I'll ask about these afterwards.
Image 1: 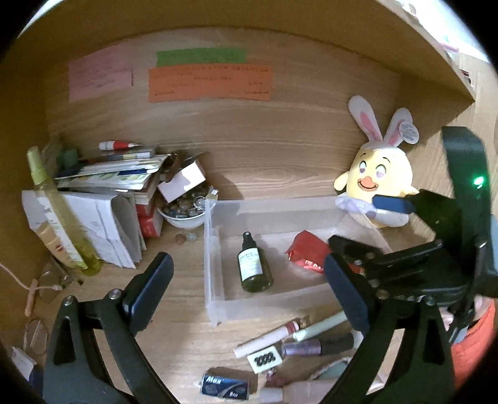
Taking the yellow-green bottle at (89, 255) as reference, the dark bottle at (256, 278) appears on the right side in the photo.
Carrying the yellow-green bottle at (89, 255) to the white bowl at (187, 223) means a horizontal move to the right in the frame.
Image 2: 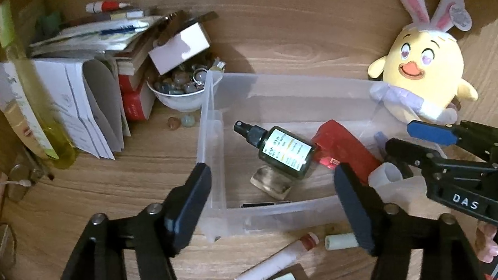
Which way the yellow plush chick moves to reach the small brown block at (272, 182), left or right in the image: left.
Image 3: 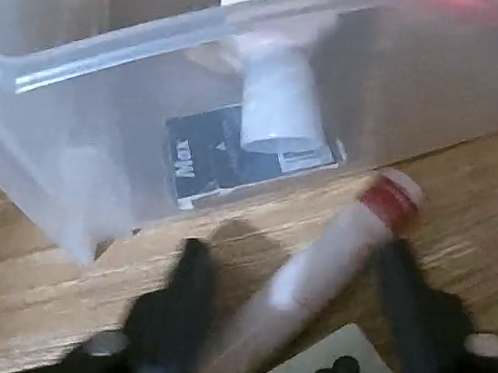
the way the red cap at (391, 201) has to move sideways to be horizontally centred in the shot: left.
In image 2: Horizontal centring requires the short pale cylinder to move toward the left.
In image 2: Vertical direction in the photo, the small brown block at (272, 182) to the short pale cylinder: down.
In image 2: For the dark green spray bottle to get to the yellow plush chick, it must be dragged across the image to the right.
